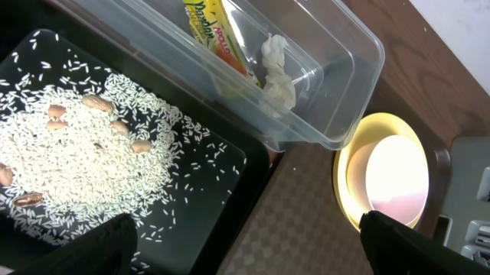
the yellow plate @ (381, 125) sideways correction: right 8.0in
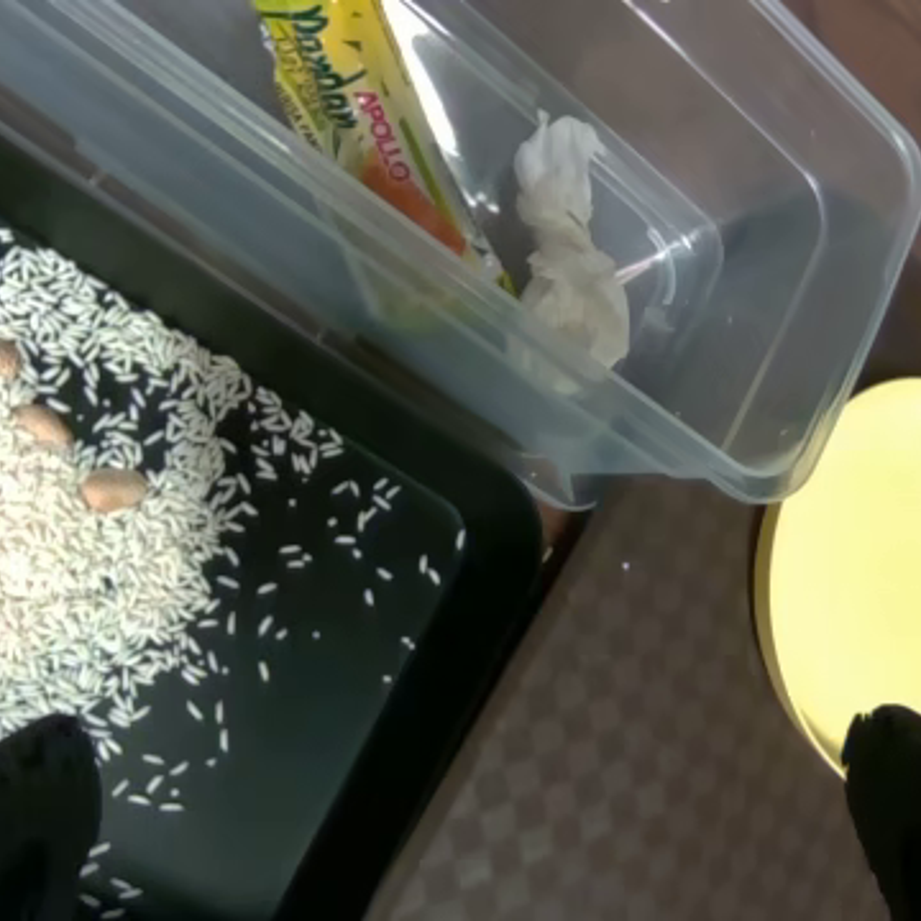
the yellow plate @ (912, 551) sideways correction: right 8.1in
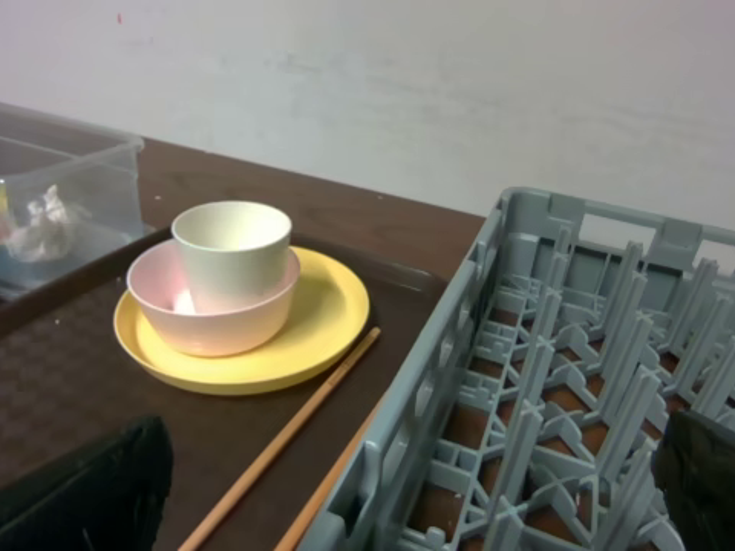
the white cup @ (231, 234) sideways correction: left 5.0in
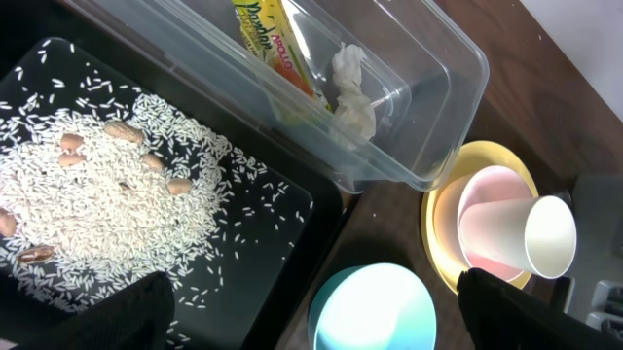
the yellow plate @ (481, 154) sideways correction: right 7.7in
